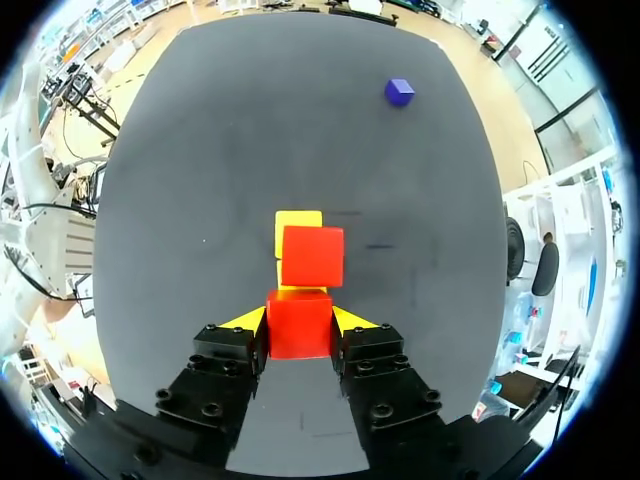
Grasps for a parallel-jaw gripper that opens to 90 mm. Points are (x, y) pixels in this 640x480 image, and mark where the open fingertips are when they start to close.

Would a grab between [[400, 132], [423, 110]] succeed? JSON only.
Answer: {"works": false, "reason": "misses"}

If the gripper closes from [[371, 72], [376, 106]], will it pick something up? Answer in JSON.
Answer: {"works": false, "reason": "misses"}

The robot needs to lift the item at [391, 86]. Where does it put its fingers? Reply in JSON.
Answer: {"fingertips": [[384, 79], [409, 112]]}

